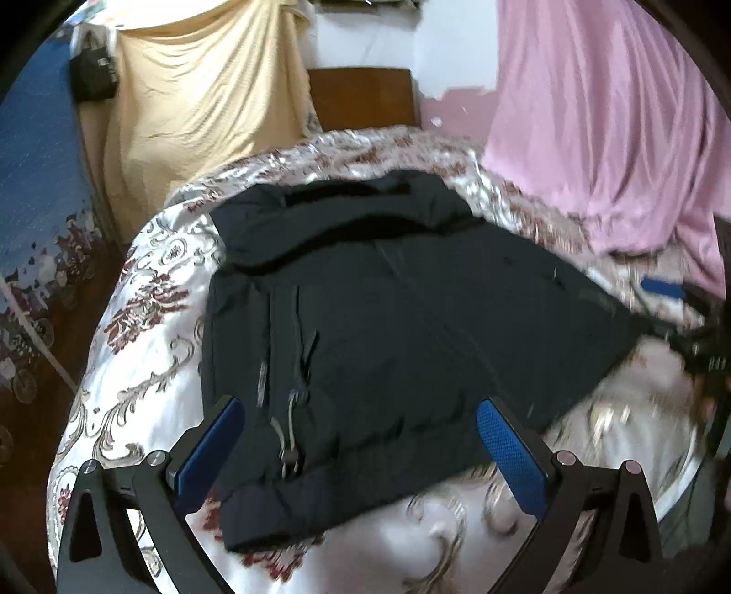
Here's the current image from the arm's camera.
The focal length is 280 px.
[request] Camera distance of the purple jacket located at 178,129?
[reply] no purple jacket visible
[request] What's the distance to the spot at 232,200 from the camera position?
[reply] 50.5 centimeters
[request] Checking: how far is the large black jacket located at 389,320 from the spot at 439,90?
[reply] 184.7 centimeters
